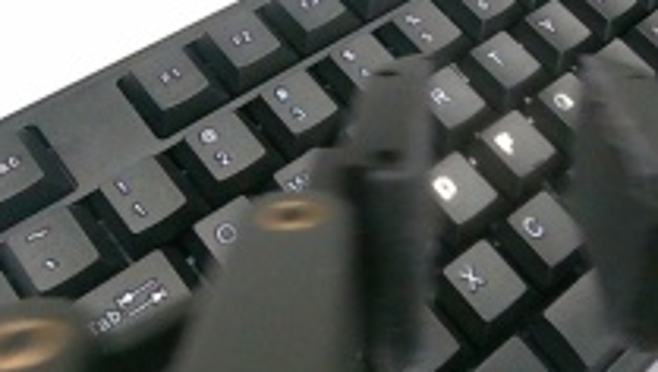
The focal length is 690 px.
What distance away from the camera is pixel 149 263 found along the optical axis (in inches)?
5.53

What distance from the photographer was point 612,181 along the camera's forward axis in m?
0.085

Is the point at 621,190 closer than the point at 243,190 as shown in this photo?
Yes

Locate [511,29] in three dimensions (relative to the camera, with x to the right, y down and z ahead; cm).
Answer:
(4.7, -4.0, 17.1)

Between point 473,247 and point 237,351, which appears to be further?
point 473,247

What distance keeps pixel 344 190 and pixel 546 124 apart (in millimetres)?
89

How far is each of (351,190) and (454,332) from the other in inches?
2.47

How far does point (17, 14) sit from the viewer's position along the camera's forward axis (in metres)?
0.196

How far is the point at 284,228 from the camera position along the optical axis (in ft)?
0.256

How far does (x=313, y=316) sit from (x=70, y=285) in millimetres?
89

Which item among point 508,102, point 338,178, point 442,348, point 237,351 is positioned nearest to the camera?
point 237,351

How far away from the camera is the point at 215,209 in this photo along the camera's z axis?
150 mm

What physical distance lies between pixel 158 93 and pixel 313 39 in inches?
1.46

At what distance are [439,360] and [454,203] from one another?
3.4 cm

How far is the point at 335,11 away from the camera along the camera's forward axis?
0.555ft

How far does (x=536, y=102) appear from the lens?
15.7cm

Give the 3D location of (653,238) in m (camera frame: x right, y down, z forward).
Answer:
(0.038, 0.006, 0.076)

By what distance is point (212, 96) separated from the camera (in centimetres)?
16.1

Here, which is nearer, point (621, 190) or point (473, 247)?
point (621, 190)

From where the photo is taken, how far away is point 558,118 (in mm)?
154

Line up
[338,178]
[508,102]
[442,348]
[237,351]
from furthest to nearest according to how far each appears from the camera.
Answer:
1. [508,102]
2. [442,348]
3. [338,178]
4. [237,351]

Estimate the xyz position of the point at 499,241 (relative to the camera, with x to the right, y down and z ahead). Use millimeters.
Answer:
(37, 12, 144)
